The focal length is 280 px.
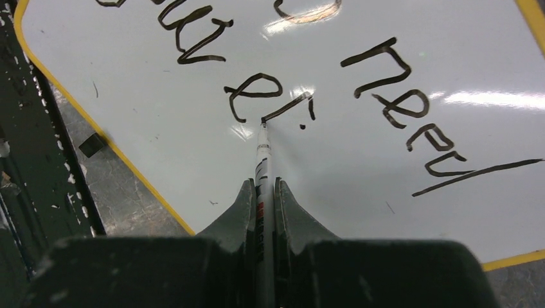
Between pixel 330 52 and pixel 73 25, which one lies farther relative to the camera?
pixel 73 25

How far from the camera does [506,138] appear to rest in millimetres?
151

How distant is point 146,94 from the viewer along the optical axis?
0.212 metres

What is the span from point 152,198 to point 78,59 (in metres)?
0.138

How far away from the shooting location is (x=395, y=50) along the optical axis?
14.9 cm

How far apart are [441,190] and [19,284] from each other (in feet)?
1.175

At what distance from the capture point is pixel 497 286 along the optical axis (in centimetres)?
38.6

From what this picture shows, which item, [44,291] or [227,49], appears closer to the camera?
[44,291]

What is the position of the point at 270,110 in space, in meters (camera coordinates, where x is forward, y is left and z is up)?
(0.186, 0.000, 0.030)

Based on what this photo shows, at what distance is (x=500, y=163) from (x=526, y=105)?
34mm

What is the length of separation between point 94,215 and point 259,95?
209 mm

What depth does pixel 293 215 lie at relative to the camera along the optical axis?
0.093m

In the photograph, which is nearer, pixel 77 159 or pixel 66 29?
pixel 66 29

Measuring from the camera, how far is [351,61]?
0.519 ft

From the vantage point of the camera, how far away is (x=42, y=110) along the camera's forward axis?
25.4cm

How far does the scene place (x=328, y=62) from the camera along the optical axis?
0.162 metres

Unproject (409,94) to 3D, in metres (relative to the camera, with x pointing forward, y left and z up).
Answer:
(0.157, -0.078, 0.034)
